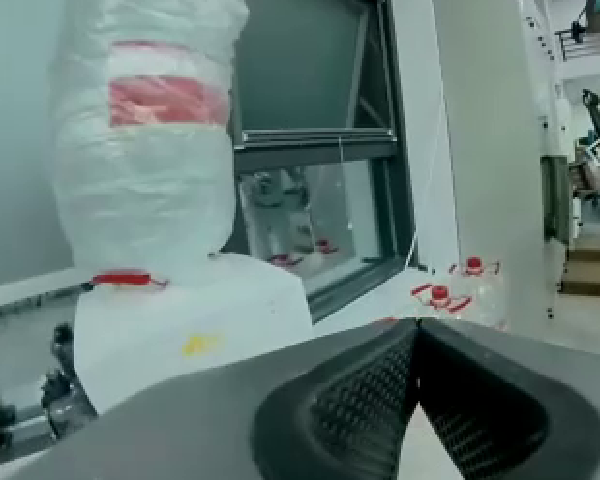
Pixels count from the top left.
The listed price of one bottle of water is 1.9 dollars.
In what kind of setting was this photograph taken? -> The photograph was taken indoors, beside a window with a dark frame.
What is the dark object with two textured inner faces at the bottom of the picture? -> A black gripper
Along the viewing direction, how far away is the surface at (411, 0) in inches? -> approximately 44.7 in
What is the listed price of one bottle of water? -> The listed price of one bottle of water is 1.9 dollars.
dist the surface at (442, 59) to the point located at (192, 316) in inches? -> approximately 56.3 in
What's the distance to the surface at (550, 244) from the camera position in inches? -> approximately 42.6 in
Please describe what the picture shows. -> The picture shows a black gripper in the foreground, with a large plastic-wrapped item on a white object at the left, a dark-framed window behind, and clear containers with red caps to the right.
